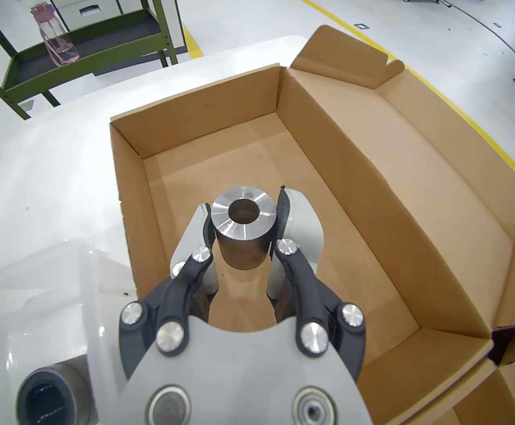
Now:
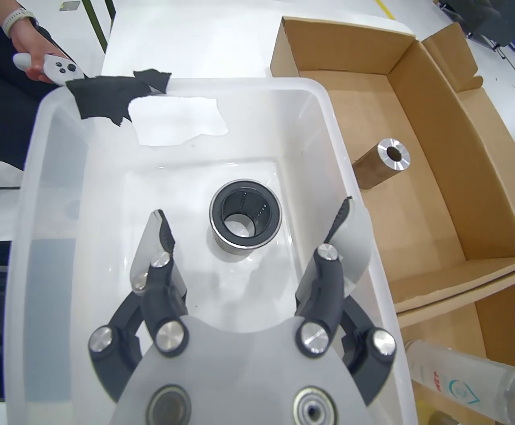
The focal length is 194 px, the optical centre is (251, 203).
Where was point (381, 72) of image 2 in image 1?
[266, 112]
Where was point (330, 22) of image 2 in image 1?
[164, 99]
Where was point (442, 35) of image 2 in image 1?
[312, 46]
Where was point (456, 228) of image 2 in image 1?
[395, 286]
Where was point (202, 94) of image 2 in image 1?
out of view
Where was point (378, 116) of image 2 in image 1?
[269, 169]
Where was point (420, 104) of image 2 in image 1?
[311, 139]
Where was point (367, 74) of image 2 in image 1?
[251, 120]
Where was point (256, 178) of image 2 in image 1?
[127, 304]
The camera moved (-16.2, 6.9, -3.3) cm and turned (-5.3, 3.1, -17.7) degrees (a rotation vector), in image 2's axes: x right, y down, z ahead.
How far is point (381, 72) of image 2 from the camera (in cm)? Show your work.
Same point in image 1: (266, 112)
Lens distortion: too large to triangulate
Estimated depth ≈ 29.4 cm
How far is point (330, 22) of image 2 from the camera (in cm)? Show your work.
Same point in image 1: (164, 99)
Lens distortion: too large to triangulate
Estimated depth ≈ 22.3 cm
